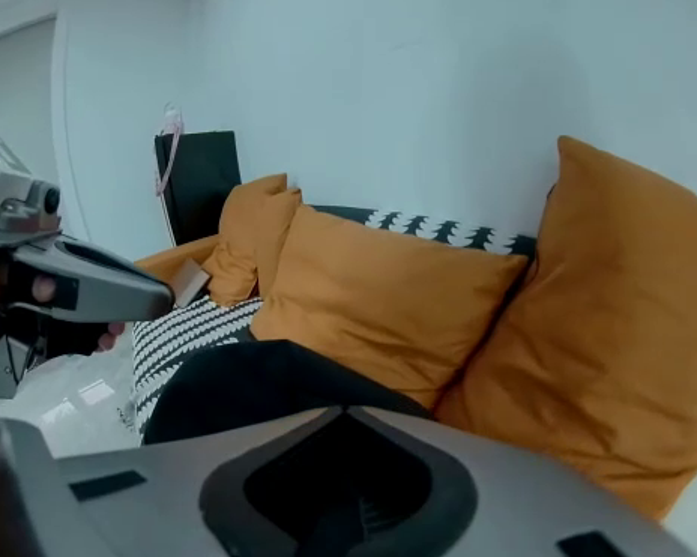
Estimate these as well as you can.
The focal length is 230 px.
What's the distance from my viewpoint to the point at (382,353)?
12.7in

Which of the point at (164,174) or the point at (485,371) is the shorter distance from the camera?
the point at (485,371)

Work out which of the point at (394,159) and the point at (424,99) is closer to the camera.
the point at (424,99)

Could you check if the point at (350,188) is closer to the camera than 40in? Yes or no?
yes

What's the as-the-crow-flies distance from the point at (424,99) to the point at (382,353)?
18.1in

If you stretched a string from the point at (164,174) straight to the point at (193,108), how long would it be?
31.7in

